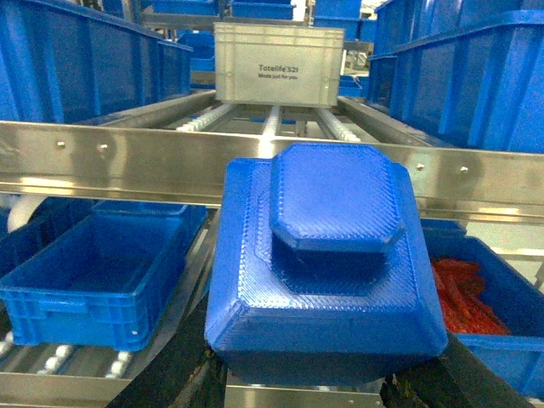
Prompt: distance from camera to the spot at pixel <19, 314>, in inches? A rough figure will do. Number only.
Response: 30

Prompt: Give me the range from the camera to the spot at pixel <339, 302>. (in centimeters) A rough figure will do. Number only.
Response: 6

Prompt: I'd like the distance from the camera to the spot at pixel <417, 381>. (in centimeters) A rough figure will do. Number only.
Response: 7

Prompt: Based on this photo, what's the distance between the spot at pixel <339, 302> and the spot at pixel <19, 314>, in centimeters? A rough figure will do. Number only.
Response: 94

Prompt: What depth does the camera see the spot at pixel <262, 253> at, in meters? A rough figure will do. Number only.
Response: 0.07

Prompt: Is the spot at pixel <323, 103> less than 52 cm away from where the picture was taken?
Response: nope

